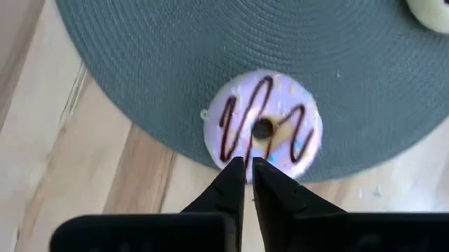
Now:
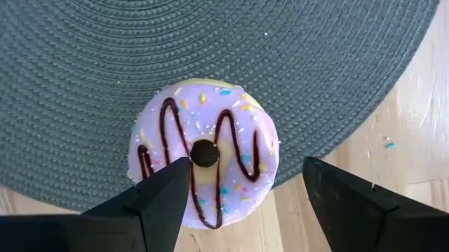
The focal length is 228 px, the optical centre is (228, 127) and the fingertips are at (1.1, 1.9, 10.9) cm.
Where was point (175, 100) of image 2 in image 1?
[273, 80]
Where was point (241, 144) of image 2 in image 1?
[299, 133]
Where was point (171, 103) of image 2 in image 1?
[269, 81]
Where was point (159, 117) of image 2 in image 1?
[257, 85]
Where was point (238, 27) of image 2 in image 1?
[322, 60]
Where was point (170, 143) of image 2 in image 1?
[254, 106]
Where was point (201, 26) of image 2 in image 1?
[299, 46]
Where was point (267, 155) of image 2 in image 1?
[311, 151]
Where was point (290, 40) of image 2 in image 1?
[351, 88]
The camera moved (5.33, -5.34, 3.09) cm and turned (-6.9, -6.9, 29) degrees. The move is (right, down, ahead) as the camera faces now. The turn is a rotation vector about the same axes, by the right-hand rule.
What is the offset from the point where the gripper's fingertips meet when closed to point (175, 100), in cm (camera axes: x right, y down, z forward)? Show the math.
Match in image 1: (273, 80)
Lens distortion: small
Without the rotation = (273, 80) rotated by (6.9, 6.9, -29) degrees = (266, 26)
Parallax in x = 266 - 175 = 91 px
Pixels from centre = 266 - 228 = 38 px
Depth = (focal length * move right - pixels from centre * move ahead) / parallax = (228 * 5.33 - 38 * 3.09) / 91 = (1215.24 - 117.42) / 91 = 1097.82 / 91 = 12.1 cm
Right of the camera = (x - centre x) * depth / focal length = (175 - 228) * 12.1 / 228 = -2.8 cm
Down from the camera = (y - centre y) * depth / focal length = (100 - 127) * 12.1 / 228 = -1.4 cm
Offset = (right, down, depth) - fingertips = (-2.8, -1.4, 12.1) - (1.1, 1.9, 10.9) = (-3.9, -3.3, 1.2) cm
Between the fingers? no
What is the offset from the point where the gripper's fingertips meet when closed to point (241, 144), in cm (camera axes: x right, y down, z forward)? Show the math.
Match in image 1: (299, 133)
Lens distortion: small
Without the rotation = (299, 133) rotated by (6.9, 6.9, -29) degrees = (317, 62)
Parallax in y = 62 - 144 = -82 px
Pixels from centre = 62 - 127 = -65 px
Depth = (focal length * move down - pixels from centre * move ahead) / parallax = (228 * (-5.34) - (-65) * 3.09) / (-82) = (-1217.52 - (-200.85)) / (-82) = -1016.67 / (-82) = 12.4 cm
Right of the camera = (x - centre x) * depth / focal length = (241 - 228) * 12.4 / 228 = 0.7 cm
Down from the camera = (y - centre y) * depth / focal length = (144 - 127) * 12.4 / 228 = 0.9 cm
Offset = (right, down, depth) - fingertips = (0.7, 0.9, 12.4) - (1.1, 1.9, 10.9) = (-0.4, -1.0, 1.5) cm
Between the fingers? no
